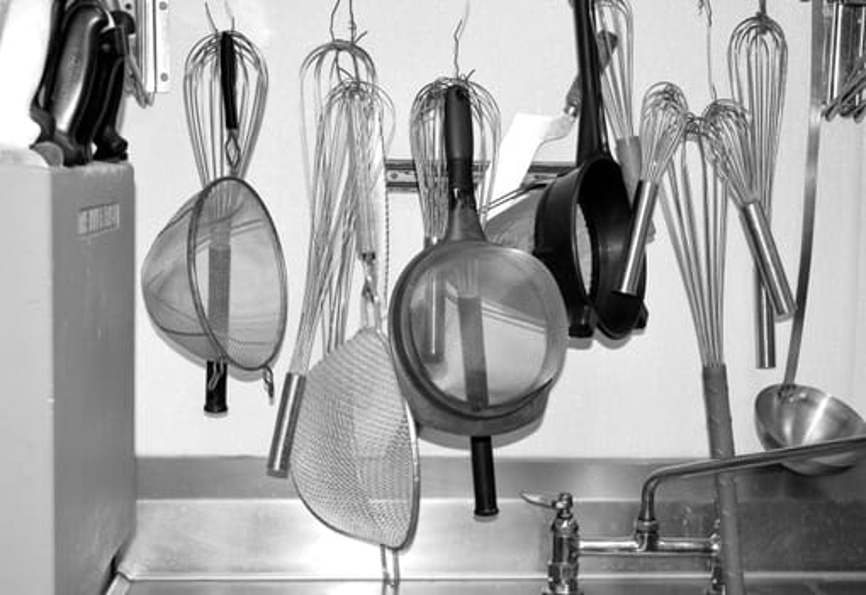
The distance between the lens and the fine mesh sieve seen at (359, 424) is one hundred ninety-seven centimetres.
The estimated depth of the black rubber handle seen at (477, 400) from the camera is one hundred ninety-one centimetres.
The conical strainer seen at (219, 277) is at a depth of one hundred ninety-six centimetres.
